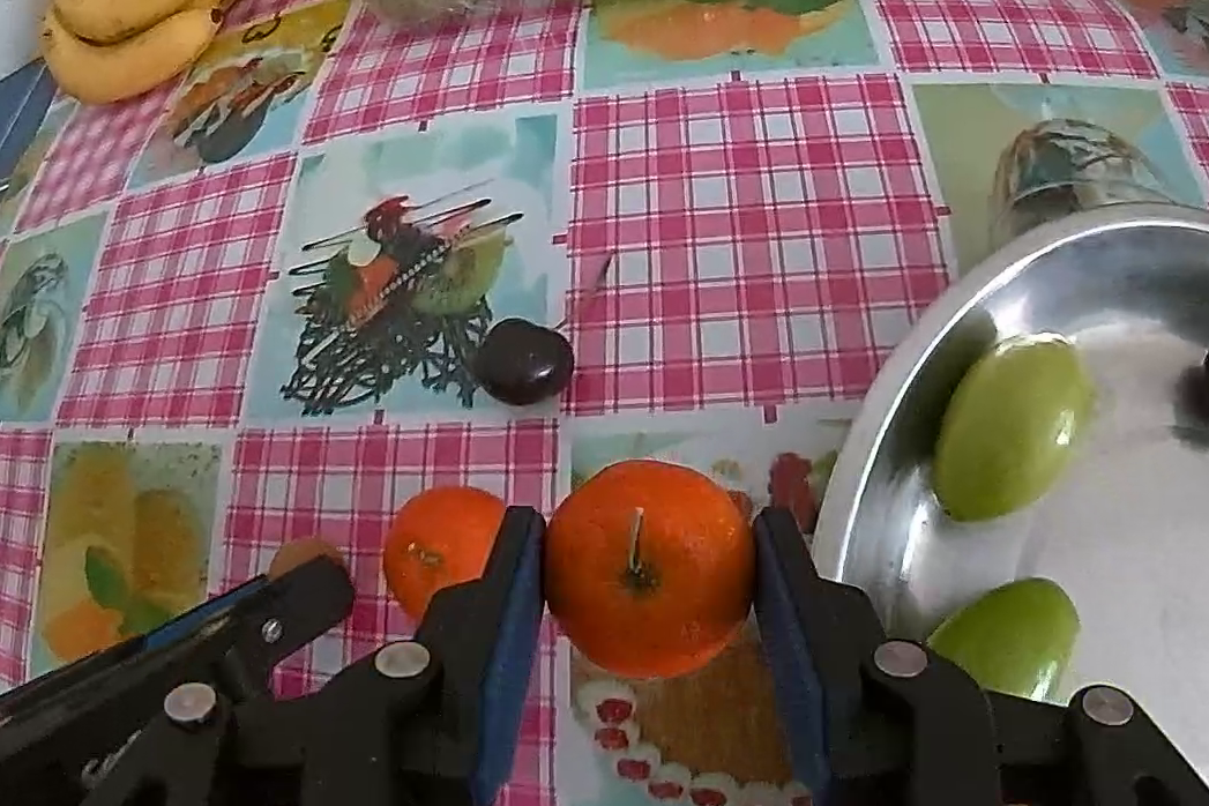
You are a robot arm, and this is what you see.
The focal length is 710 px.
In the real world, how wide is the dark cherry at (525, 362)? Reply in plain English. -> From the image, the width of the dark cherry at (525, 362) is estimated at 2.8 cm.
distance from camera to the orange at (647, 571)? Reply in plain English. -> The range from the camera to the orange at (647, 571) is 11.0 cm.
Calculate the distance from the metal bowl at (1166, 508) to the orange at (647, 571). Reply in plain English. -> The metal bowl at (1166, 508) and the orange at (647, 571) are 17.1 cm apart.
